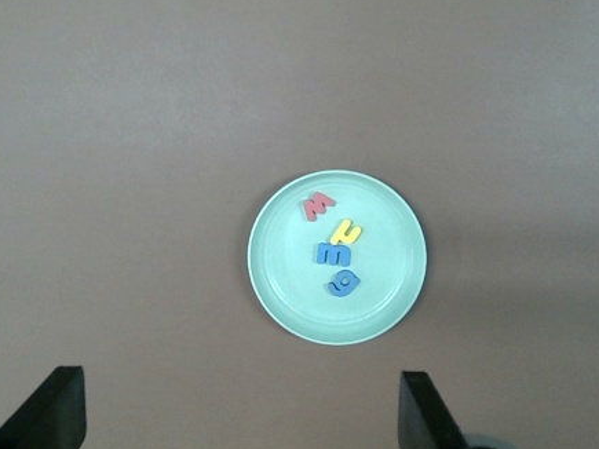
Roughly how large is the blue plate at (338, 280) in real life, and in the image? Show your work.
Physical span ~ 20.0 cm
Edge pixels: (248, 258), (426, 258)
Span in pixels = 426 - 248 = 178 px
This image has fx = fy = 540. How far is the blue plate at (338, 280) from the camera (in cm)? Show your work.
Distance from the camera = focal length * physical span / span in pixels = 540 * 20.0 / 178 = 60.7 cm
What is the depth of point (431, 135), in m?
0.60
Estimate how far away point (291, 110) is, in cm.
61.6
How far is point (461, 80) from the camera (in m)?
0.60
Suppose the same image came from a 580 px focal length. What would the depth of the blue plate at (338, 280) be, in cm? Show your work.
Distance from the camera = focal length * physical span / span in pixels = 580 * 20.0 / 178 = 65.2 cm
